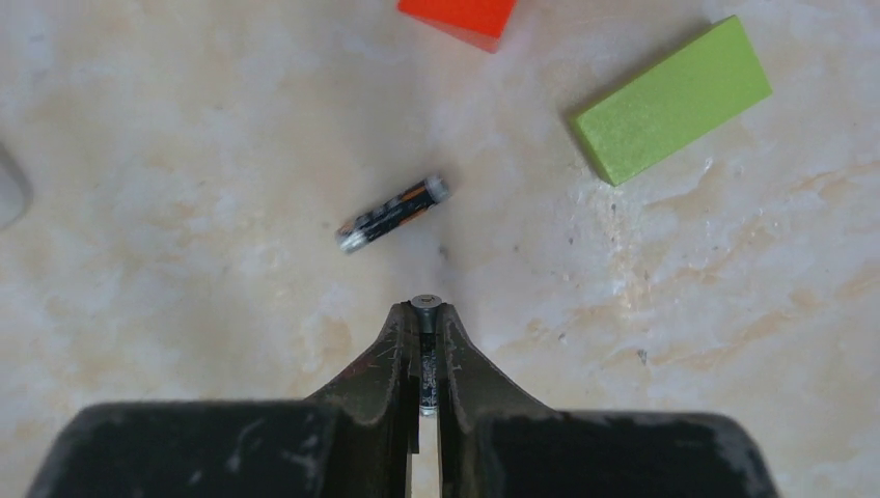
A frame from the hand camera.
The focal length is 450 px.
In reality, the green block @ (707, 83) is 1.0 inches wide.
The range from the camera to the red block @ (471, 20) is 4.6 inches.
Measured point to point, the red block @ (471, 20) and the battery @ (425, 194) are 2.1 inches apart.
